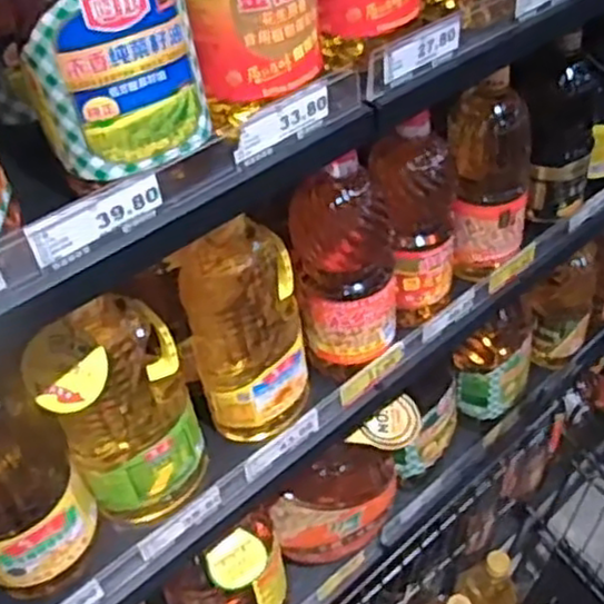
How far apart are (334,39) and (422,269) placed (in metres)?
0.313

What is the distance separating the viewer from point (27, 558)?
702 millimetres

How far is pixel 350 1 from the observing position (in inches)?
23.90

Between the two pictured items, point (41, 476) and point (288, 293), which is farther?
point (288, 293)

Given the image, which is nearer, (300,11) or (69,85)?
(69,85)

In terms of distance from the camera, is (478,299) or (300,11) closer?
(300,11)

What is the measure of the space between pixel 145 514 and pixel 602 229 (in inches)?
32.96

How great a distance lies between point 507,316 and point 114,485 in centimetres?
65.1

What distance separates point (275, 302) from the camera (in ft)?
2.453

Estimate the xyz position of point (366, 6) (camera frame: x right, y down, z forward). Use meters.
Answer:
(0.052, -0.236, 0.609)

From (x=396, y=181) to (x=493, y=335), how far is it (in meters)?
0.445

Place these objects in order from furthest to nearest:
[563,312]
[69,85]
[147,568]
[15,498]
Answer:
1. [563,312]
2. [147,568]
3. [15,498]
4. [69,85]

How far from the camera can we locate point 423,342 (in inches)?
35.47

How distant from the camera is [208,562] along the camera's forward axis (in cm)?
91.2

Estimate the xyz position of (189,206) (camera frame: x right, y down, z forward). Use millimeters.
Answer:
(-78, -69, 563)

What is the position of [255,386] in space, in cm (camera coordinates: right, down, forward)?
(-4.4, 8.4, 78.7)

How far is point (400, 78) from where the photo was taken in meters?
0.633

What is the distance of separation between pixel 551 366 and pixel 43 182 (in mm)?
969

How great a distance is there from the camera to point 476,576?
3.492ft

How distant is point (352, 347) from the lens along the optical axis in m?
0.843

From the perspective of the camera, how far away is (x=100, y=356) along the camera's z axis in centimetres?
62.8

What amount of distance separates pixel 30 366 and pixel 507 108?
54.9 centimetres

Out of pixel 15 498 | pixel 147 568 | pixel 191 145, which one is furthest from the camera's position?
pixel 147 568
